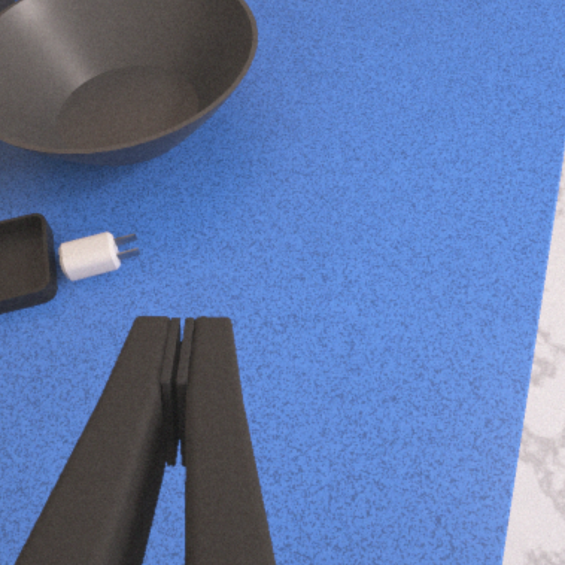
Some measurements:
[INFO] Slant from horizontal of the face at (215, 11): 53 degrees
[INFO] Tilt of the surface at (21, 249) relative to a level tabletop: 0 degrees
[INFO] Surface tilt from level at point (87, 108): 0 degrees
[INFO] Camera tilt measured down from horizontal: 57 degrees
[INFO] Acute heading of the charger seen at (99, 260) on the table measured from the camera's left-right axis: 18 degrees
